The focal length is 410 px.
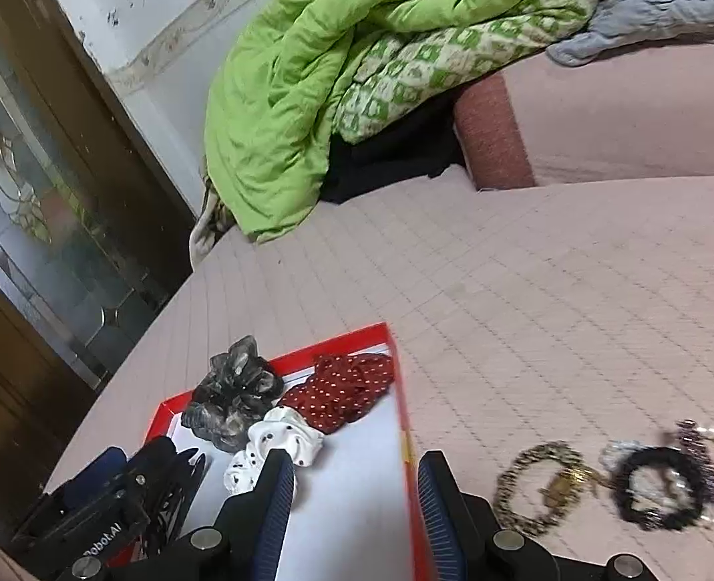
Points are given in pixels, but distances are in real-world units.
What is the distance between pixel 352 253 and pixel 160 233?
0.80 m

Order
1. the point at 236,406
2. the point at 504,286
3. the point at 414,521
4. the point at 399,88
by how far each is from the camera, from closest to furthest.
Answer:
1. the point at 414,521
2. the point at 236,406
3. the point at 504,286
4. the point at 399,88

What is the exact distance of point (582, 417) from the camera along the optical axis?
0.785 feet

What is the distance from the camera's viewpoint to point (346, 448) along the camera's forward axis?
290 millimetres

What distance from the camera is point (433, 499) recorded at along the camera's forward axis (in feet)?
0.31

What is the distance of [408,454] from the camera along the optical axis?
250 millimetres

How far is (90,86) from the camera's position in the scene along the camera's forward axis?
0.90 meters

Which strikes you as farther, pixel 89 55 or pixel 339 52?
pixel 89 55

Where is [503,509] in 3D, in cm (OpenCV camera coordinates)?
(8.9, 12.8, 20.8)

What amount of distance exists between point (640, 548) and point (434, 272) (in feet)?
1.13

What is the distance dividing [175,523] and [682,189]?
67.3cm

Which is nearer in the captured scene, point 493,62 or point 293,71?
point 493,62

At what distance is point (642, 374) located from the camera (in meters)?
0.24

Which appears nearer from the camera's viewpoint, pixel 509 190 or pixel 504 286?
pixel 504 286

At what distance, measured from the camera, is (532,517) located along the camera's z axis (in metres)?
0.20

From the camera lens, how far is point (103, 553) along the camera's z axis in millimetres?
122

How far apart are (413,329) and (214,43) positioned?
0.95m

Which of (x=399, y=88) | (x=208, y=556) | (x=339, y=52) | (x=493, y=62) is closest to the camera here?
(x=208, y=556)

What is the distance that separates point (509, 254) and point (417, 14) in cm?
41.3

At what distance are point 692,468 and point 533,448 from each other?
0.11m

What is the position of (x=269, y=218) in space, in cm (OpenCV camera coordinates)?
(-14.8, -12.5, 68.4)

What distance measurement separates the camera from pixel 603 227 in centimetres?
39.5

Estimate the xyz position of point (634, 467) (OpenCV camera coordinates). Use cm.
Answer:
(16.5, 9.6, 18.3)
